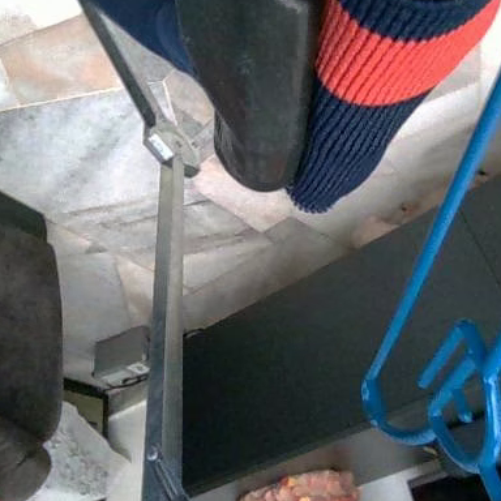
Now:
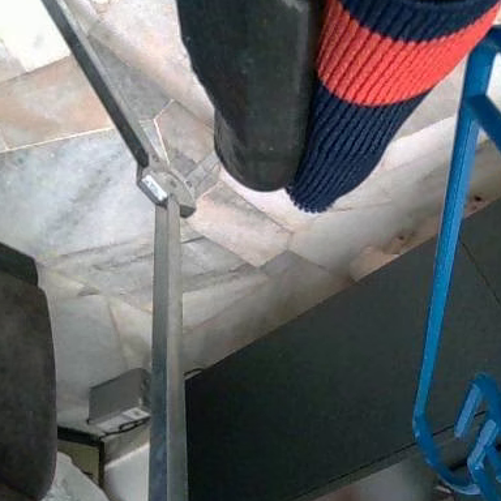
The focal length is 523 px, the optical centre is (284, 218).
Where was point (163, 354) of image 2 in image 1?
[164, 303]
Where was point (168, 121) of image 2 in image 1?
[177, 84]
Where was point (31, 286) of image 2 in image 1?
[41, 240]
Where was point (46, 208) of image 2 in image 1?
[56, 165]
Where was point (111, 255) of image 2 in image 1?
[118, 214]
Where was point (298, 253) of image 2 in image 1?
[301, 220]
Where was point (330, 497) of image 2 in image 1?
[320, 452]
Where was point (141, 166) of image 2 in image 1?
[148, 125]
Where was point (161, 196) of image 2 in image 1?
[166, 155]
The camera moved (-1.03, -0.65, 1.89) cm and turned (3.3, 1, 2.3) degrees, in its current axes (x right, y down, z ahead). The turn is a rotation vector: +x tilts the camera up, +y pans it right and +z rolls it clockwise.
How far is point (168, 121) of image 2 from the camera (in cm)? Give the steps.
Same point in image 1: (177, 84)
Lens distortion: small
Without the rotation = (177, 84) rotated by (-3.3, -1, -2.3) degrees = (164, 120)
Shift in x = 164 − 168 = -4 px, too small to triangulate
Depth ≈ 86.3 cm
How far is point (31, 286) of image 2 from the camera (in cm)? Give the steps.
Same point in image 1: (41, 240)
Lens distortion: small
Without the rotation = (41, 240) rotated by (-3.3, -1, -2.3) degrees = (30, 281)
Shift in y = 281 − 286 = -5 px, too small to triangulate
Depth ≈ 93.5 cm
